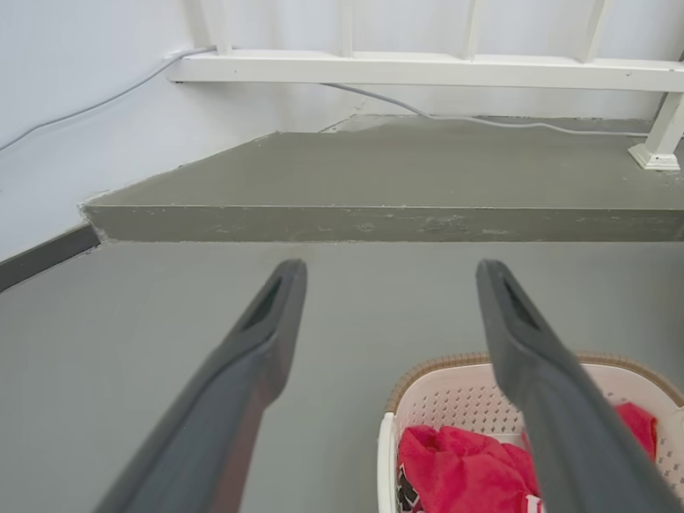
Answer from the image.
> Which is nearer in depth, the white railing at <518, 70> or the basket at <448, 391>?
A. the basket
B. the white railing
A
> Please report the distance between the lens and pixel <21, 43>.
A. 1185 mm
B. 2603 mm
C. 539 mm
C
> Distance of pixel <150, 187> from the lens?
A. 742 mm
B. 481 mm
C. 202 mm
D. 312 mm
A
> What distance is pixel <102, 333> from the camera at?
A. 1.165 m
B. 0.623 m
B
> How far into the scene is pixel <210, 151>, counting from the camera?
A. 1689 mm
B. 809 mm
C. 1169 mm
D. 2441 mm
B
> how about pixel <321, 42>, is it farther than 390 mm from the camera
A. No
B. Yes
B
